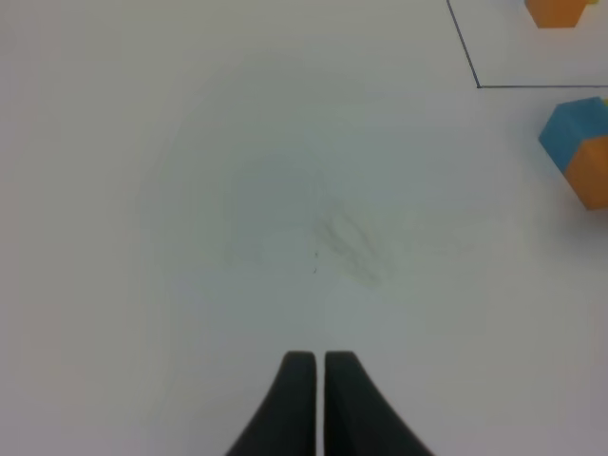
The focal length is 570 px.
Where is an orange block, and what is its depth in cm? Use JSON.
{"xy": [585, 173], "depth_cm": 43.6}
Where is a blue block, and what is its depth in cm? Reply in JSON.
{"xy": [579, 121], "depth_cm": 44.3}
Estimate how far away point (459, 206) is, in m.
0.434
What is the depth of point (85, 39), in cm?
52.0
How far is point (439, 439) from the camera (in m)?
0.328
